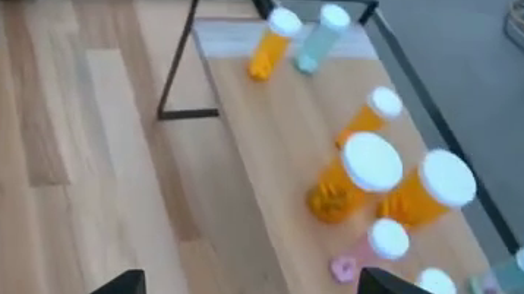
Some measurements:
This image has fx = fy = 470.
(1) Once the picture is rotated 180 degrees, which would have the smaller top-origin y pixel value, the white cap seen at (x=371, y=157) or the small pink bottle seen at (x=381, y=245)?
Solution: the small pink bottle
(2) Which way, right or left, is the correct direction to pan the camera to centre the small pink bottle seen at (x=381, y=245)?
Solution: right
